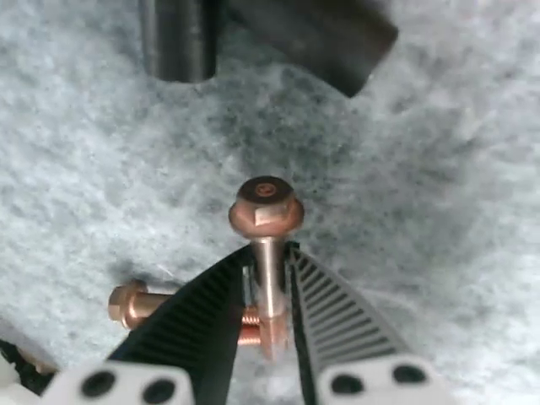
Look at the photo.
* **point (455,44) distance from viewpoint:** 89 mm
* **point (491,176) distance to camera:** 103 mm
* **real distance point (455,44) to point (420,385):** 74 mm
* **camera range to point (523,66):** 88 mm
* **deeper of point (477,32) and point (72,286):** point (72,286)
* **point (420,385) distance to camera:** 70 mm
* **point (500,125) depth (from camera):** 95 mm
